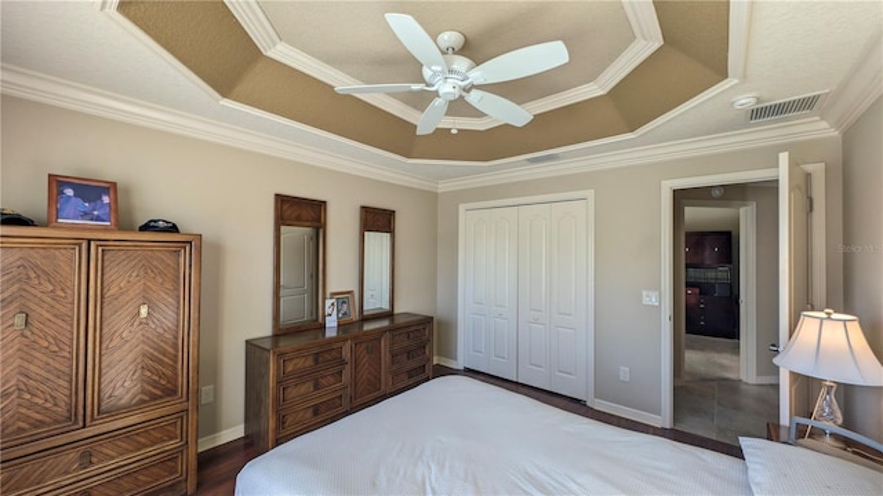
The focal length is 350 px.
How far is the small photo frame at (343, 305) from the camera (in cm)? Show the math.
Edges: (341, 291), (346, 323)
True size ≈ 32.3 cm
Size in the image = sqrt((346 - 341)^2 + (323 - 291)^2) = 32 px
Depth = focal length * true size / size in the image = 350 * 32.3 / 32 = 353.3 cm
